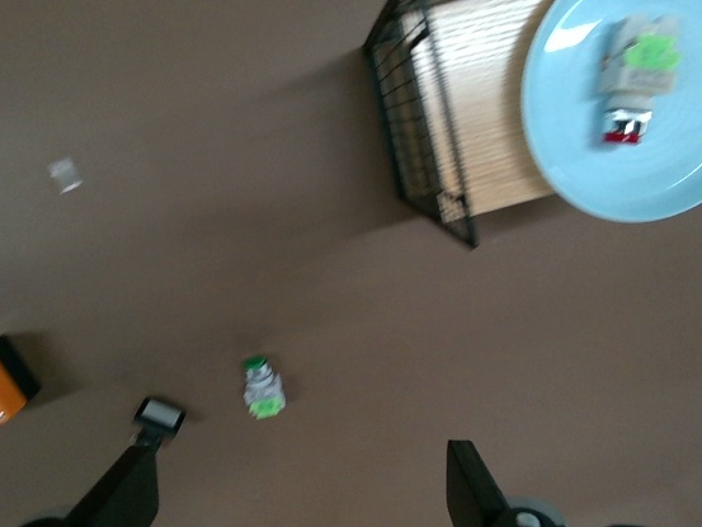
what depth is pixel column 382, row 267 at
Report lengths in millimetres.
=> 546
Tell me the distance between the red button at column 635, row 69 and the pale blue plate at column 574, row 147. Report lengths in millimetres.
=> 65
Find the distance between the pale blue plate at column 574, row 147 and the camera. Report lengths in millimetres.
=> 370
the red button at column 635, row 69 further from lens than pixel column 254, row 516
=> Nope.
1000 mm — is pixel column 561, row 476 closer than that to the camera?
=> Yep.
